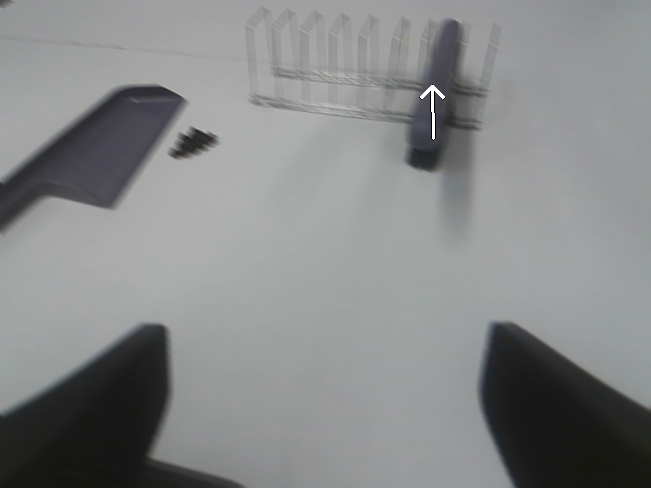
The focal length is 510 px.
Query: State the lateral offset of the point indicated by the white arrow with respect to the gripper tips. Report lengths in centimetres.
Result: Right 10.9 centimetres.
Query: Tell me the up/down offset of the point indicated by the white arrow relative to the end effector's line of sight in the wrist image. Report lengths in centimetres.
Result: Up 2.5 centimetres.
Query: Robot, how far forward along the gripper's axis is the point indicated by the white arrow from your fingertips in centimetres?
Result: 39.4 centimetres.
